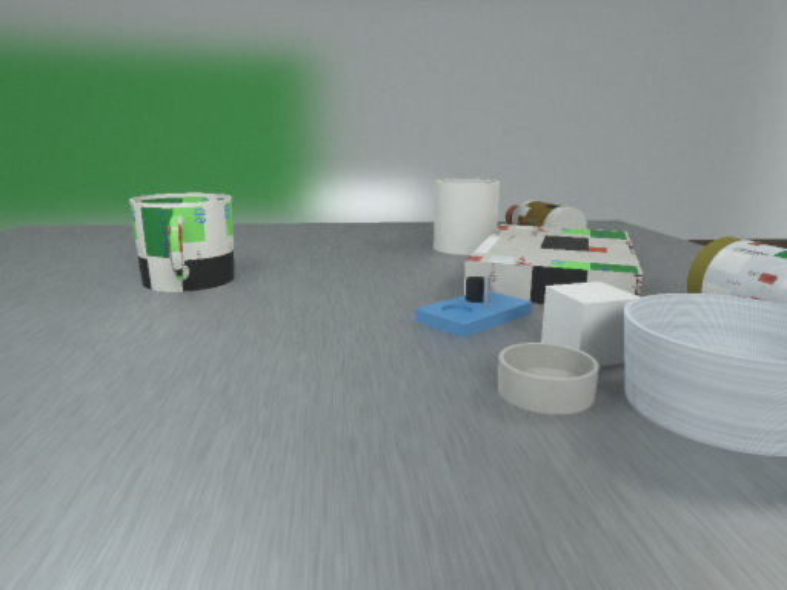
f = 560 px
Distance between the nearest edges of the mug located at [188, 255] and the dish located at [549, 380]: 0.273 m
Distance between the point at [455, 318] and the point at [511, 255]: 0.121 m
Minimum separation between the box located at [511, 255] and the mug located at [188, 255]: 0.216 m
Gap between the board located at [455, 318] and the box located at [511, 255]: 0.004 m
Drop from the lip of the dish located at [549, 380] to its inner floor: 0.014 m
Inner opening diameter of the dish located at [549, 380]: 0.047 m
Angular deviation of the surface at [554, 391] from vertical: 1 degree
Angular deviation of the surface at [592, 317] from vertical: 0 degrees
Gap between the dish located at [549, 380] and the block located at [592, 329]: 0.016 m
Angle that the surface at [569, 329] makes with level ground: 90 degrees
